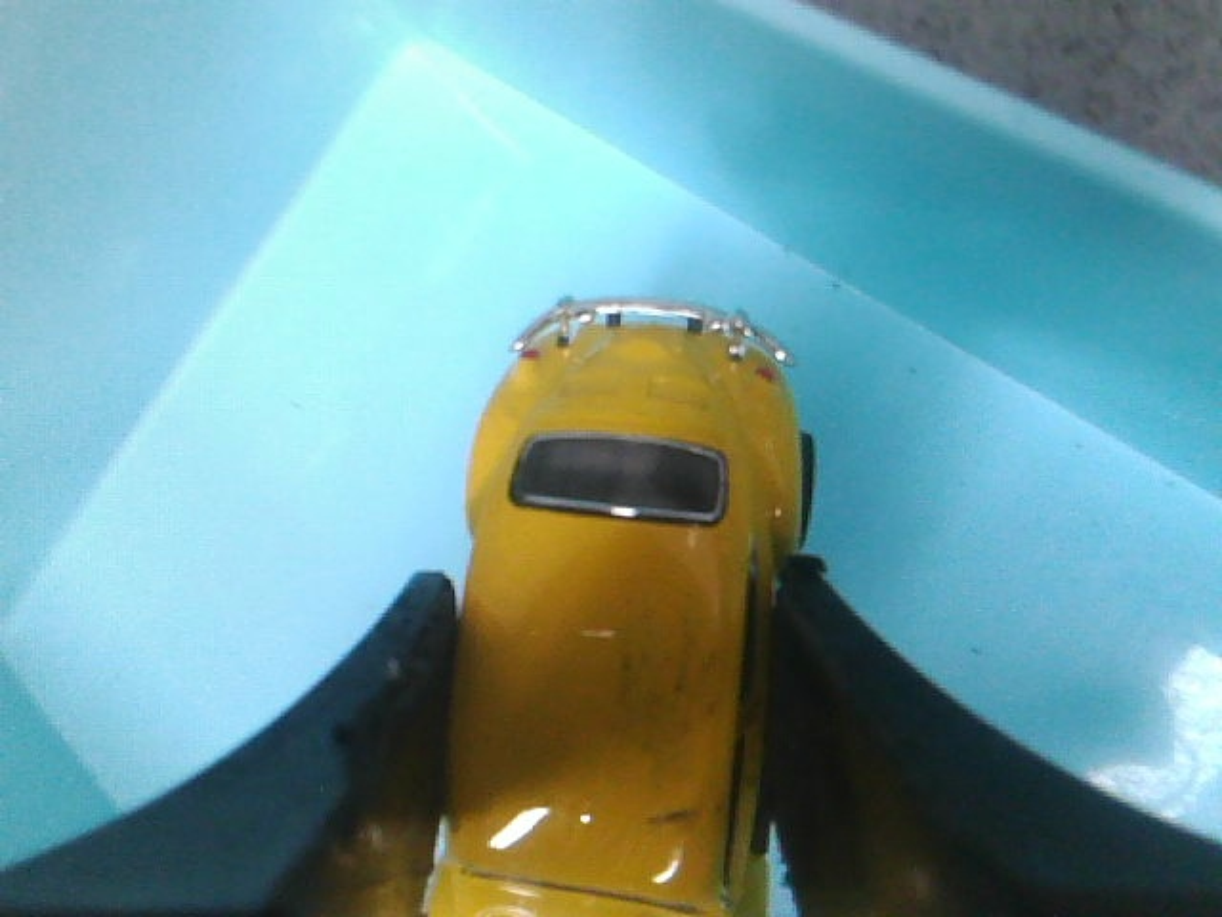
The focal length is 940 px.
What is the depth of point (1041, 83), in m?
0.213
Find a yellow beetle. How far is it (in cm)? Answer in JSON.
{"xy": [638, 486], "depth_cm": 10.5}
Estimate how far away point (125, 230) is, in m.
0.222
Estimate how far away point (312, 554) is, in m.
0.242
